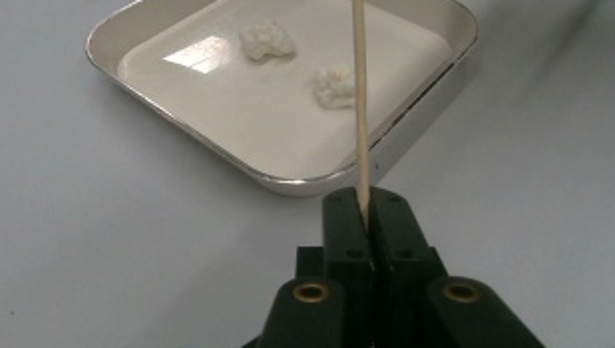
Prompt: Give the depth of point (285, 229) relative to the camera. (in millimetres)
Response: 164

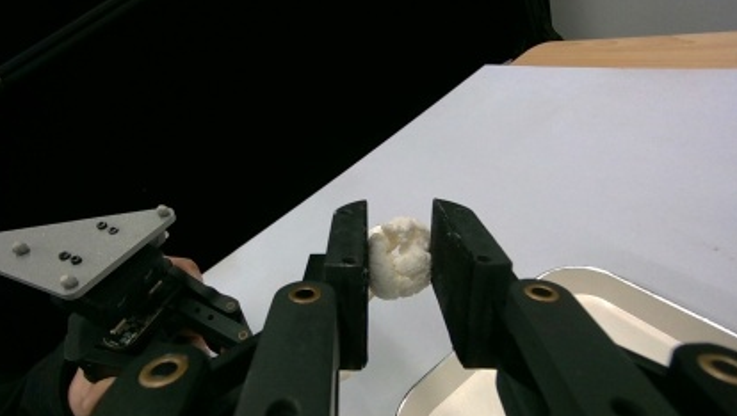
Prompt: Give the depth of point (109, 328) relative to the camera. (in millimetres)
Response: 183

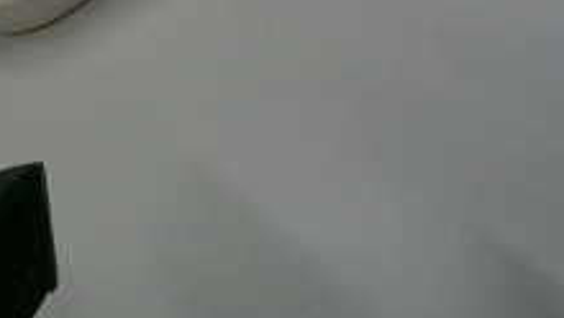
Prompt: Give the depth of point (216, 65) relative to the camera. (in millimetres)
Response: 155

